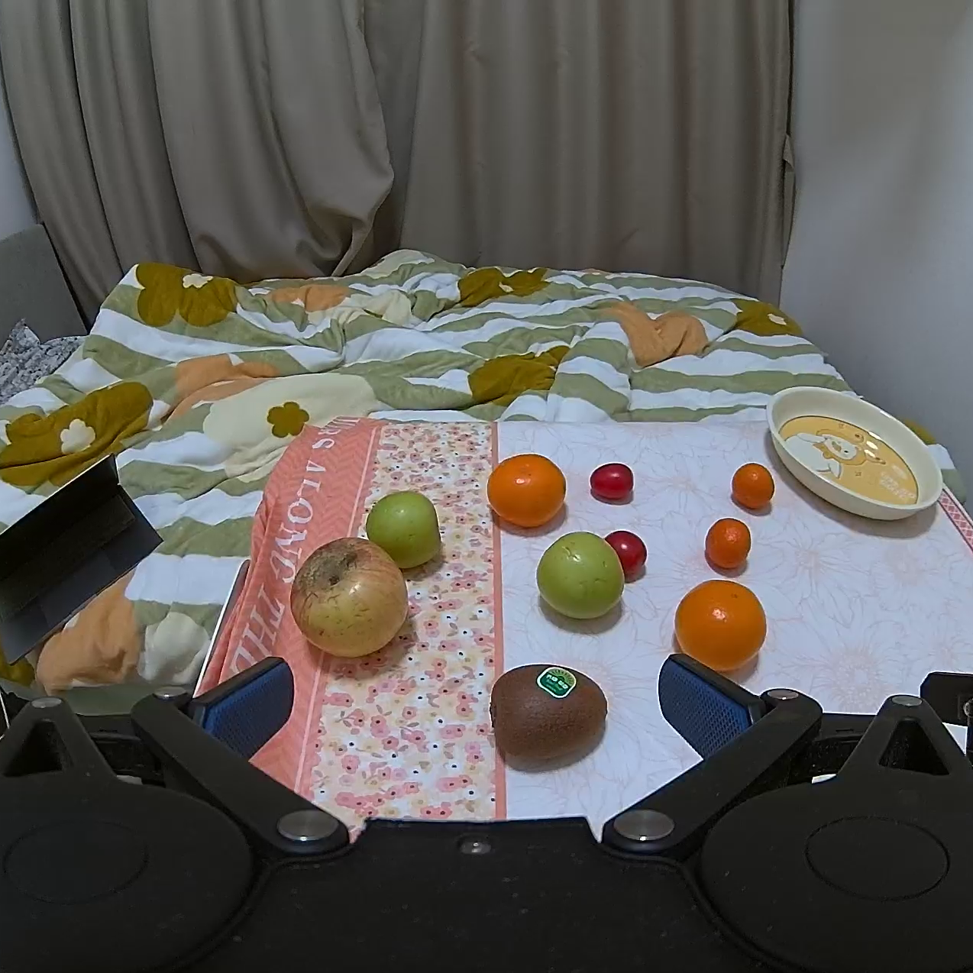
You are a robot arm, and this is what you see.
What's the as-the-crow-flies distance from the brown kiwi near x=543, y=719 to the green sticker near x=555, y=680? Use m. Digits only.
0.022
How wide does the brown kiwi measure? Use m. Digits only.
0.061
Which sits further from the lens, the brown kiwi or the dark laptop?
dark laptop
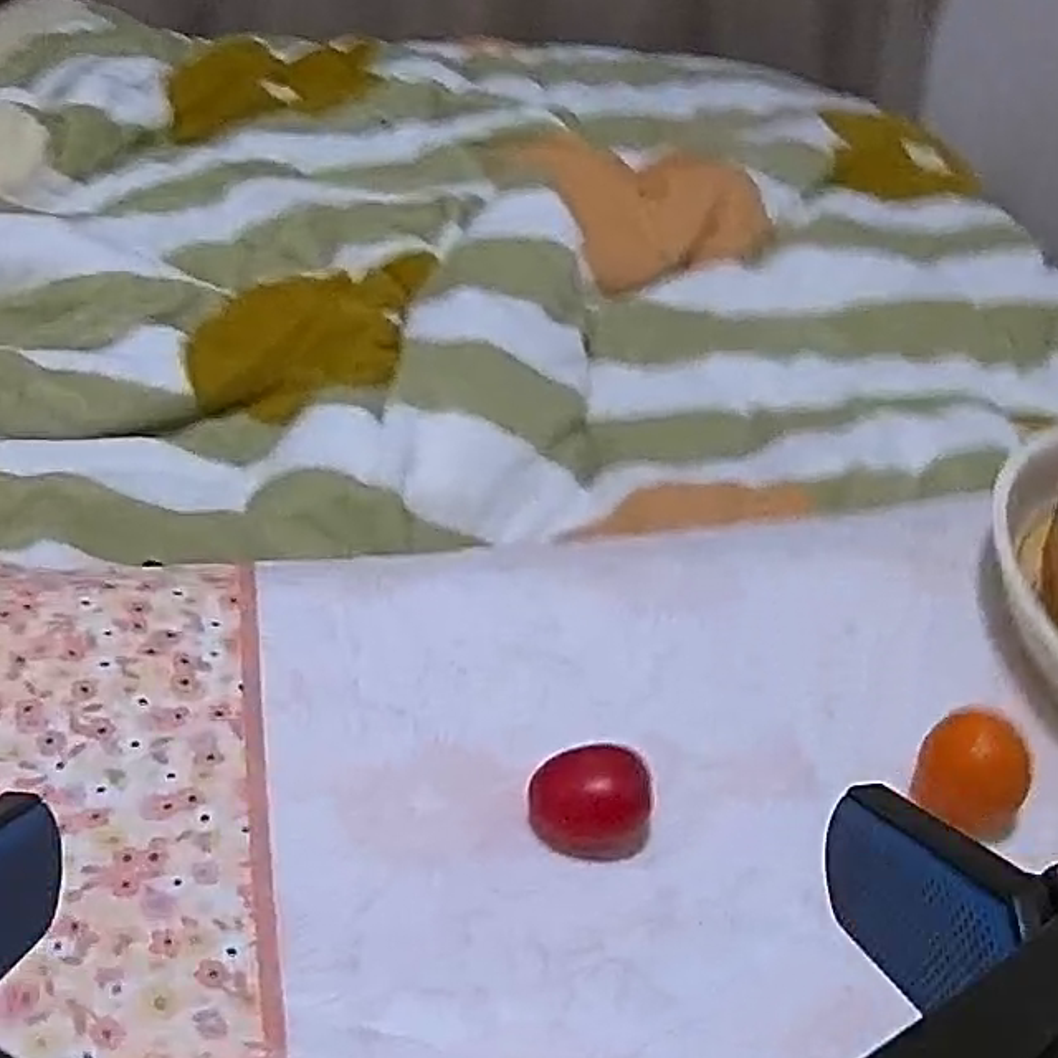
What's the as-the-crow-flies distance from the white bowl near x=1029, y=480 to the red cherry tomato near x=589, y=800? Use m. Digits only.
0.237
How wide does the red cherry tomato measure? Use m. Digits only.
0.035
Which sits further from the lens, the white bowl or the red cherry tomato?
white bowl
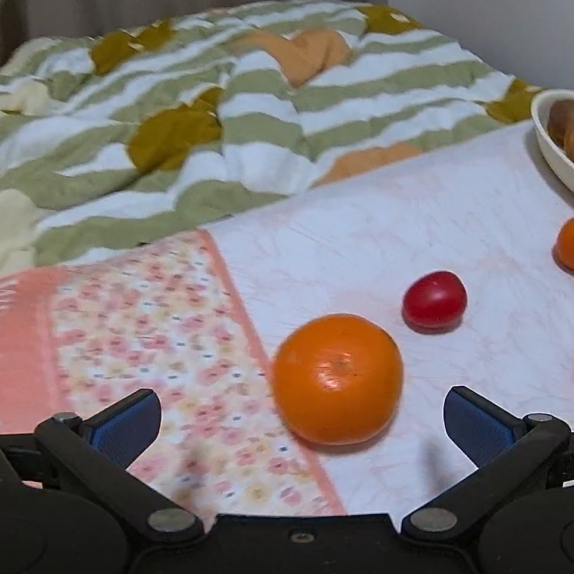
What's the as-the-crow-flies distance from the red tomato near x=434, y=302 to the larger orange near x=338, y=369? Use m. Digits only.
0.075
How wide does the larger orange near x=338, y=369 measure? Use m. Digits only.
0.055
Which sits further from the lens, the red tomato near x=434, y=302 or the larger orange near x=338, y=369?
red tomato
